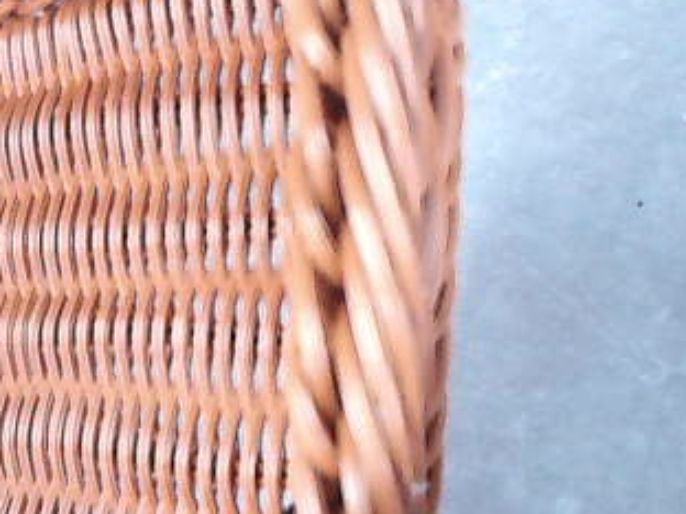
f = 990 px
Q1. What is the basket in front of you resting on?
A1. a grey-blue surface

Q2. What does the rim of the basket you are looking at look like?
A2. It is made of thick strands twisted together like a braid.

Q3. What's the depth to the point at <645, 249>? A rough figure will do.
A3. roughly 51 cm

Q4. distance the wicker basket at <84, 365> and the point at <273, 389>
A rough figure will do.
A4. roughly 6 cm

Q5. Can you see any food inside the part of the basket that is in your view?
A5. no, only bare weave

